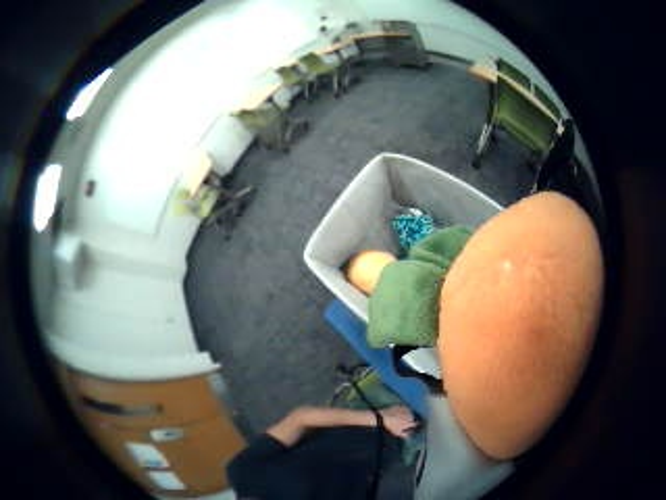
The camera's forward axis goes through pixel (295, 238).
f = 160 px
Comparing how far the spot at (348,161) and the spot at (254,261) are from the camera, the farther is the spot at (254,261).
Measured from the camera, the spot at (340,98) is 1.68 metres away.
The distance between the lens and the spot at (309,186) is 1.57 metres.
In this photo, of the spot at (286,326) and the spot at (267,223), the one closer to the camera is the spot at (286,326).
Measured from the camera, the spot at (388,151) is 1.13 metres away.
